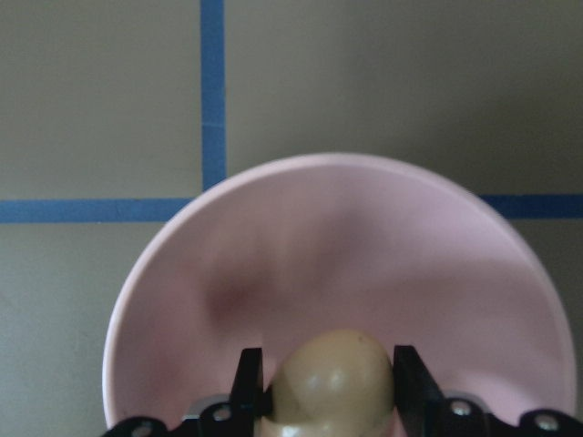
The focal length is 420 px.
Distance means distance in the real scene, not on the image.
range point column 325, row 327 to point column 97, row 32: 15.6 cm.
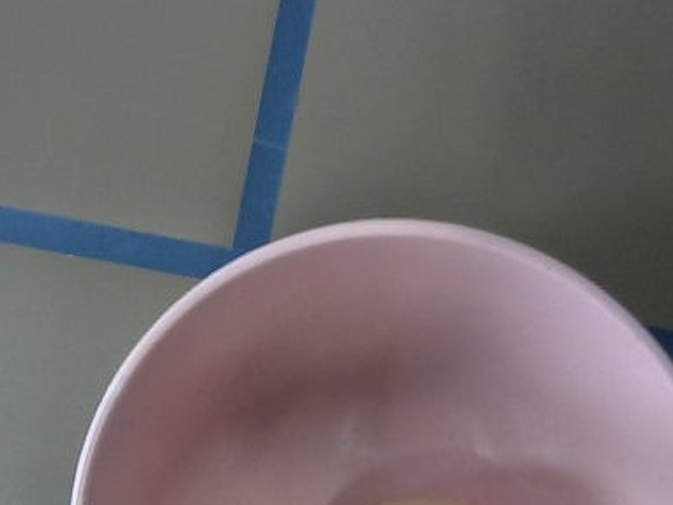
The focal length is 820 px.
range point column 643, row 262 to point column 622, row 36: 6.1 cm.
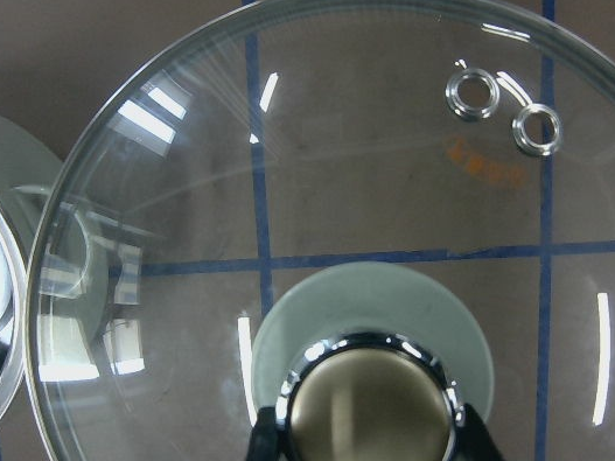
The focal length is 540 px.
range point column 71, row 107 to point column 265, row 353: 35.9 cm.
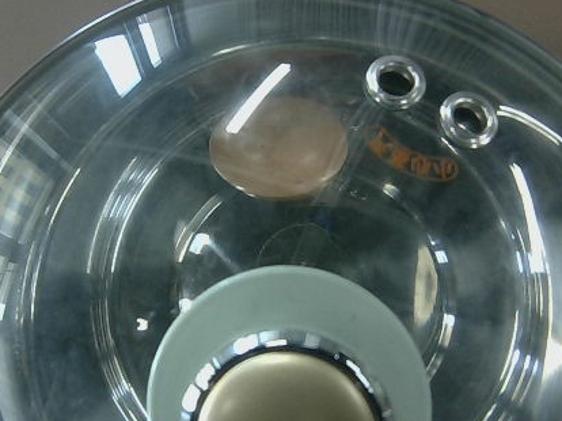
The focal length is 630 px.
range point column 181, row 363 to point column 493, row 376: 15.9 cm.
